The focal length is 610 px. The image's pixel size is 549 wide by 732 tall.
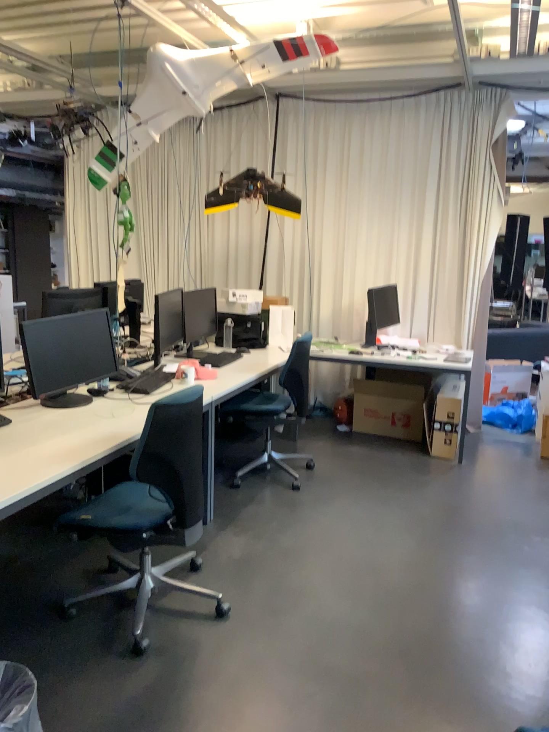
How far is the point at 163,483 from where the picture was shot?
2396 mm

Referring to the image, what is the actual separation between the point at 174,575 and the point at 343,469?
1.81 m

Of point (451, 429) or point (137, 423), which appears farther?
point (451, 429)

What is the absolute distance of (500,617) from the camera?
2598 millimetres

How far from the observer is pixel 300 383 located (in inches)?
172

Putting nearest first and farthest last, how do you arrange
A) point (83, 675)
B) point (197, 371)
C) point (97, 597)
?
point (83, 675) < point (97, 597) < point (197, 371)

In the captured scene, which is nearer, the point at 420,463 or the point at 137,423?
the point at 137,423

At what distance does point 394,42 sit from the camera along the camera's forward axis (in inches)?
172

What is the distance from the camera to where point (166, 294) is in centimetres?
369

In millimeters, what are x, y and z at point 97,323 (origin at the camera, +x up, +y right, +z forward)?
(208, -910, 3105)

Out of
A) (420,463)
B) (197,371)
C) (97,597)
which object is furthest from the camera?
(420,463)

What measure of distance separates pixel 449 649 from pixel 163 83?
11.3 ft

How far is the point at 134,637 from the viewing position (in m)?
2.33

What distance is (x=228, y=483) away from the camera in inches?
153

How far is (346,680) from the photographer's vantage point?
7.17ft

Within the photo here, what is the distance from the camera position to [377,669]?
225 centimetres

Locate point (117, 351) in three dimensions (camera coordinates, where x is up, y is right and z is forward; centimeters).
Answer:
(7, -91, 351)

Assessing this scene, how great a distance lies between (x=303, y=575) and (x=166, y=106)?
116 inches

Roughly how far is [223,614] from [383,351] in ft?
8.83

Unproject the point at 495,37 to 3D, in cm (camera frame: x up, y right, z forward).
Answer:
(225, 151, 419)

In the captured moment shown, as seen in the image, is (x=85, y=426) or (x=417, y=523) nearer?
(x=85, y=426)

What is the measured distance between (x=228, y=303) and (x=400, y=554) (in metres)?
2.54

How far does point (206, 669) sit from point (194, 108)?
333 cm
